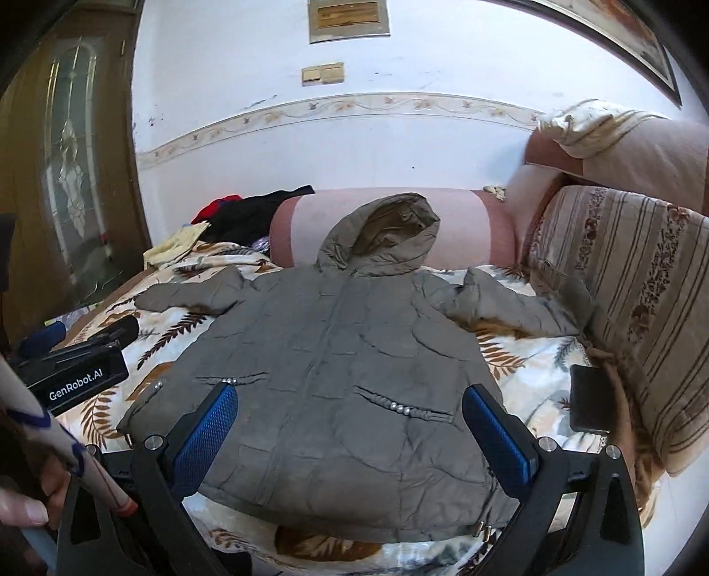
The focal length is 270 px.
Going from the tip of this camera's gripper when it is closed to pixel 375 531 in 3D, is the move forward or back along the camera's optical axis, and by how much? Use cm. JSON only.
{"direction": "forward", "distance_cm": 6.4}

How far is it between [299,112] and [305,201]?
1.379ft

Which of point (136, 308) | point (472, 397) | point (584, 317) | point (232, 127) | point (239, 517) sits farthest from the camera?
point (232, 127)

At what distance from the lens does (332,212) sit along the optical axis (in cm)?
81.9

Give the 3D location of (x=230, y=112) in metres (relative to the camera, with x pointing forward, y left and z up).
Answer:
(0.890, 0.526, 0.851)

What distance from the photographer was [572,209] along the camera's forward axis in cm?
50.2

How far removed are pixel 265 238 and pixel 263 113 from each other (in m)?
0.565

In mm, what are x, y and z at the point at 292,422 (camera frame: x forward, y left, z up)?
(308, 71, -143)

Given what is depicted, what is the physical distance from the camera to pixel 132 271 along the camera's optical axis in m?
1.105

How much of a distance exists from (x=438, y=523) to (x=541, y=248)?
2.462 feet

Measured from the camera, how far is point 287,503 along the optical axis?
0.699 ft

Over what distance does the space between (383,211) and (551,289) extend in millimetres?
505

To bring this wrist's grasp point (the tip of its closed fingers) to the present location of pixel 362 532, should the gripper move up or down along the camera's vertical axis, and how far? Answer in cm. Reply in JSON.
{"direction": "down", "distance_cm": 18.2}

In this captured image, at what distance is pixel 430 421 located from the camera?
0.997 feet

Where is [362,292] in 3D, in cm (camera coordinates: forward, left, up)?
(61.4, -2.7, 3.0)

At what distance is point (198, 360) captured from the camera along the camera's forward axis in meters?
0.416

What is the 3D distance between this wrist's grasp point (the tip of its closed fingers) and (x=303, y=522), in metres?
0.198

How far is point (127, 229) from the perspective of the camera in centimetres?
102.6

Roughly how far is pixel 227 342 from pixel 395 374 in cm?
30.1

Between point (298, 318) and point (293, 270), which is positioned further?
point (293, 270)

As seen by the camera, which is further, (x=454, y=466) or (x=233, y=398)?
(x=454, y=466)

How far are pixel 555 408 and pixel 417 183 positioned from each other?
0.916 meters

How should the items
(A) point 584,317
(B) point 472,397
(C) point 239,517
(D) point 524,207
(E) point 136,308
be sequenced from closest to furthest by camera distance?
(B) point 472,397 → (C) point 239,517 → (A) point 584,317 → (E) point 136,308 → (D) point 524,207

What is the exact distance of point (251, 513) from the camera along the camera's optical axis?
210 mm

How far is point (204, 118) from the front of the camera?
90.7 centimetres

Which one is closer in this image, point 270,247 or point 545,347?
point 545,347

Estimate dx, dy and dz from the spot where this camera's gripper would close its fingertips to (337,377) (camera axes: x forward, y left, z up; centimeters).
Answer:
(25.3, 1.9, -6.7)
